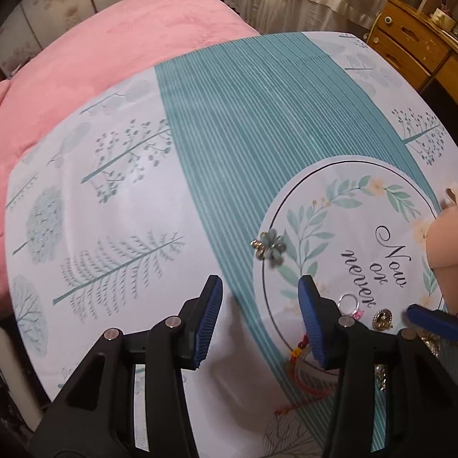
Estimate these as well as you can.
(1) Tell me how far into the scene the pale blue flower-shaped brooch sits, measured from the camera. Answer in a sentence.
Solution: From the viewpoint of this photo, the pale blue flower-shaped brooch is 15.6 centimetres away.
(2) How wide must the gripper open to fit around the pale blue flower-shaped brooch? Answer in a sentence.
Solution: A grasp on the pale blue flower-shaped brooch requires a jaw opening of about 2.3 centimetres.
